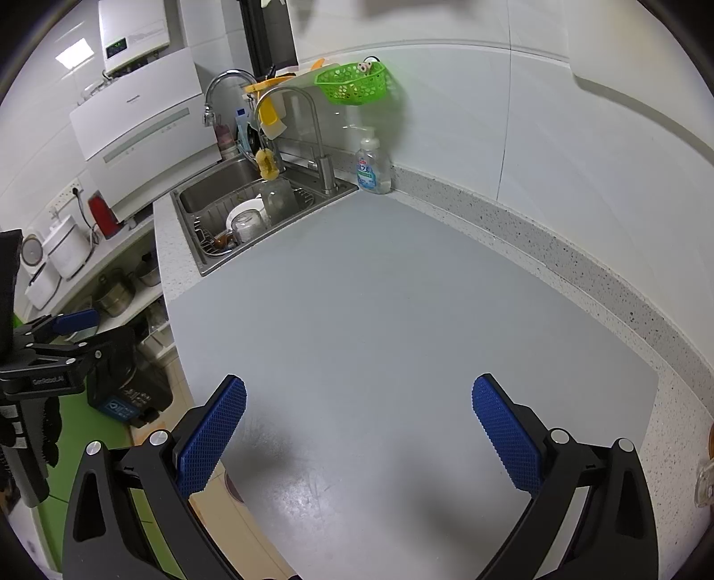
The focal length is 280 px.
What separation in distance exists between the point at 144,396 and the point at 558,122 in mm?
1728

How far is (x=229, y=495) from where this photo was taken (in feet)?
2.808

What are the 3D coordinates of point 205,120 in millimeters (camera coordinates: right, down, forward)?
(-475, -561, 596)

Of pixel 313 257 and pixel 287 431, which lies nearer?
pixel 287 431

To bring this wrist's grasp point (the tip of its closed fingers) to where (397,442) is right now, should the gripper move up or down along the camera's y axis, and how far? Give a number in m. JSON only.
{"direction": "down", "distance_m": 0.106}

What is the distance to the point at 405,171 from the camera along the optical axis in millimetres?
525

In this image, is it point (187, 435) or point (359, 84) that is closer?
point (187, 435)

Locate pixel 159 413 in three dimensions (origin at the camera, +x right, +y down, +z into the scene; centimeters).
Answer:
(-111.0, 61.1, 112.0)

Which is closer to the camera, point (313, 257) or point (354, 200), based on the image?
point (313, 257)

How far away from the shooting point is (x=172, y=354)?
1335mm

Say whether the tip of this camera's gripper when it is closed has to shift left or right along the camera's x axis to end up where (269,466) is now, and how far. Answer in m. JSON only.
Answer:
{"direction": "left", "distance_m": 0.099}

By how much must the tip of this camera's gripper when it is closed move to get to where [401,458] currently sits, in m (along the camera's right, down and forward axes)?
(0.041, 0.120, 0.112)

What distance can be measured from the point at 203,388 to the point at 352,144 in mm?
626

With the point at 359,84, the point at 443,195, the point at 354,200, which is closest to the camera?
the point at 359,84

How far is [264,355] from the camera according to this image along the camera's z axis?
1.109 ft

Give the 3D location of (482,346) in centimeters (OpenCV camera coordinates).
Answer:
(15.1, 5.3, 31.2)

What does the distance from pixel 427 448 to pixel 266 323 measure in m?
0.267

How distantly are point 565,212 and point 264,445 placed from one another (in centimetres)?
51.3

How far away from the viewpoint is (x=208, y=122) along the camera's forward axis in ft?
1.982

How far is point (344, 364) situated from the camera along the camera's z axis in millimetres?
320

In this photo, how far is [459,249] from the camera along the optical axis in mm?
430

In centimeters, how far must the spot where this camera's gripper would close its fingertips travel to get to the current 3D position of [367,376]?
18.4

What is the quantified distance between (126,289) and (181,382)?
1.978 ft

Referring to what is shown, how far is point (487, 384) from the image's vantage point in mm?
93

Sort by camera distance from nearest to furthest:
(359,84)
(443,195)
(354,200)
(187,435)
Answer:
(187,435) < (359,84) < (443,195) < (354,200)

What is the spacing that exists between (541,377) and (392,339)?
0.649ft

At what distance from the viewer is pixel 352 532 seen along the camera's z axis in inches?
7.65
